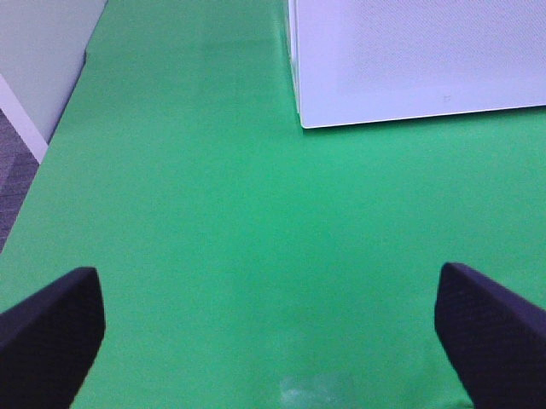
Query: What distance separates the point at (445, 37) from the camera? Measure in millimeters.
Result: 478 mm
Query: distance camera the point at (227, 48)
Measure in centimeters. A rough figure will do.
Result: 74 cm
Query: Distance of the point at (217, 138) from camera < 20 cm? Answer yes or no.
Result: no
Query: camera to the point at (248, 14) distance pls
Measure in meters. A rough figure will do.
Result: 0.82 m
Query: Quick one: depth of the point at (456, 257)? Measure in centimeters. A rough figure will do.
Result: 41 cm
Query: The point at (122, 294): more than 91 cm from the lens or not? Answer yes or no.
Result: no
